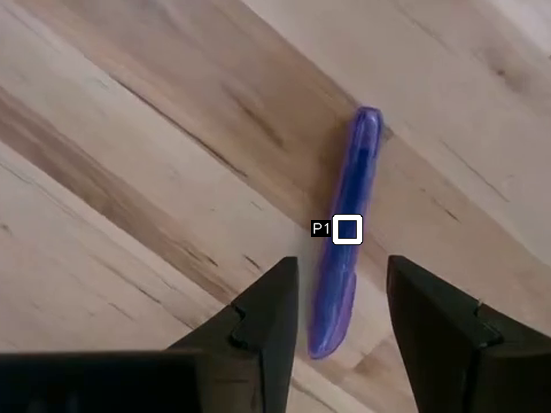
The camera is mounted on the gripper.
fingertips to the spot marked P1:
1.8 centimeters
